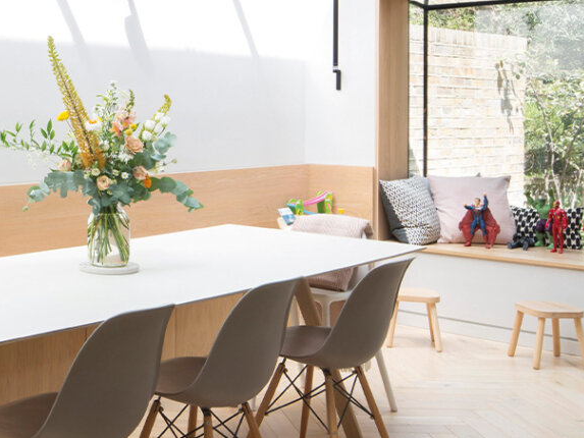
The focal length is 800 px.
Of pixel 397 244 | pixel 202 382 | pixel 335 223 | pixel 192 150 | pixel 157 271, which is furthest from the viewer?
pixel 192 150

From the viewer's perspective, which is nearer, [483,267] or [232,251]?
[232,251]

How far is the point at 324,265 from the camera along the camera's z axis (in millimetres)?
2940

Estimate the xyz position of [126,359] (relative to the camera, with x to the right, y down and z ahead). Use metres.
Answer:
(-0.43, 0.37, 2.10)

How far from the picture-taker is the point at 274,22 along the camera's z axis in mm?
5509

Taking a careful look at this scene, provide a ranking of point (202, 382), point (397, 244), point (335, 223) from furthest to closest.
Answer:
point (335, 223) > point (397, 244) > point (202, 382)

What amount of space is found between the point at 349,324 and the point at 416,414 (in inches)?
44.8

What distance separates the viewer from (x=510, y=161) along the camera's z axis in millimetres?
5527

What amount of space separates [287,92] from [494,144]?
59.2 inches

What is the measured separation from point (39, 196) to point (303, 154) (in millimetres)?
3225

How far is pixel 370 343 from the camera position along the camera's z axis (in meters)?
2.88

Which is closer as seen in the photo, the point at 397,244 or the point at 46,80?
the point at 397,244

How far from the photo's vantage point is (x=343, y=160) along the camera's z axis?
564 centimetres

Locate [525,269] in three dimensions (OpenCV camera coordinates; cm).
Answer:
(141, 31, 481)

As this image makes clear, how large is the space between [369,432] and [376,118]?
101 inches

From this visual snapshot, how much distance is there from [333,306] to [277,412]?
1028 mm

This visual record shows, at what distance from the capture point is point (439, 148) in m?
5.77

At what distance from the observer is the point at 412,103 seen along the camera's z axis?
227 inches

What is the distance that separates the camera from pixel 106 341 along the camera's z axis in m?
2.02

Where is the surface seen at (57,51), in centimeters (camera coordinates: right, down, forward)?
(-120, -86, 409)

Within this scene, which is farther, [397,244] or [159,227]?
[159,227]

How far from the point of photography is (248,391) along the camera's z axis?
2513 mm

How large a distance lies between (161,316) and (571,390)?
2.66 meters
